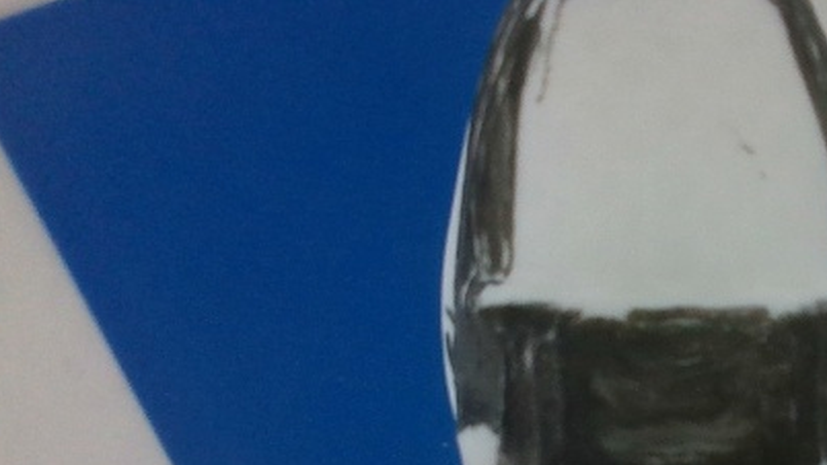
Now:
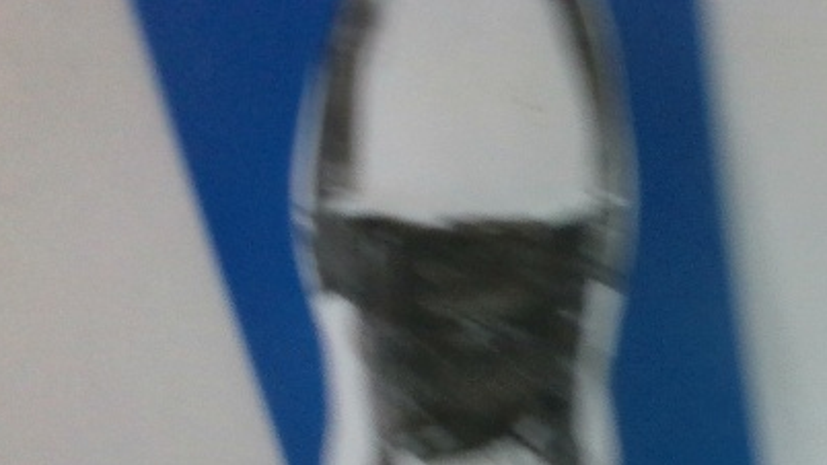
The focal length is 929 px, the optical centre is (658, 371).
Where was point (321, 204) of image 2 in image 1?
moved
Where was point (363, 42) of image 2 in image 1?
moved
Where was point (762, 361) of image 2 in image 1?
hidden
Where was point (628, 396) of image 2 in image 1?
out of view
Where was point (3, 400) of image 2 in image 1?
out of view
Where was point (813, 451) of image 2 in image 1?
out of view
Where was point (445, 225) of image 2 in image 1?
moved
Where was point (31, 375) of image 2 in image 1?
out of view
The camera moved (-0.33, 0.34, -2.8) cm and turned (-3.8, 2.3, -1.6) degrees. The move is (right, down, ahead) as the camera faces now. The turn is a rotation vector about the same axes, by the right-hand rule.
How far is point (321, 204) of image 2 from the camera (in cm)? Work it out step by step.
Match in image 1: it moved, so can't triangulate
Depth by eye ≈ 15.0 cm
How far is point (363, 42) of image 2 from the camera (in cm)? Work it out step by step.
Match in image 1: it moved, so can't triangulate
Depth by eye ≈ 14.3 cm
